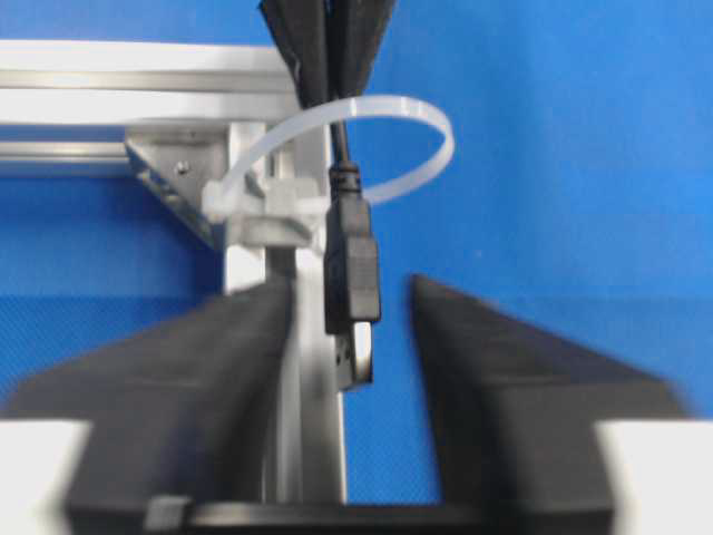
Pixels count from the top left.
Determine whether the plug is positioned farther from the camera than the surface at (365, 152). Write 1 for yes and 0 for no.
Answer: 0
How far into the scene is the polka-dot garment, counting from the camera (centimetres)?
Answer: can't see any polka-dot garment
